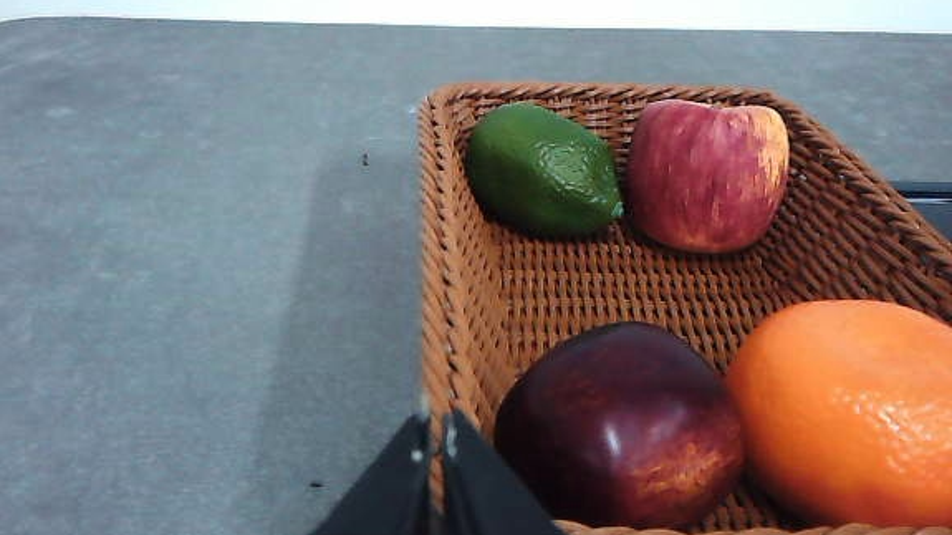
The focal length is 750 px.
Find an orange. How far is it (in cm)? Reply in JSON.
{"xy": [840, 383], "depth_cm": 20.9}
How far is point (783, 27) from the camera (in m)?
0.72
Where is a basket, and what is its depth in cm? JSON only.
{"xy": [505, 295], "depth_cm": 33.1}
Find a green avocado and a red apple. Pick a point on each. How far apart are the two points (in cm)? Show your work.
Green avocado: at (542, 176), depth ~ 34.4 cm
Red apple: at (707, 164), depth ~ 32.4 cm
Difference across the image ~ 6.8 cm
Depth difference = 34.4 - 32.4 = 2.0 cm
Distance = sqrt(difference across the image**2 + depth difference**2) = sqrt(6.8**2 + 2.0**2) = 7.1 cm
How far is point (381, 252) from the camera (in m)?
0.38
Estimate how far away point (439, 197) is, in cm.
29.5
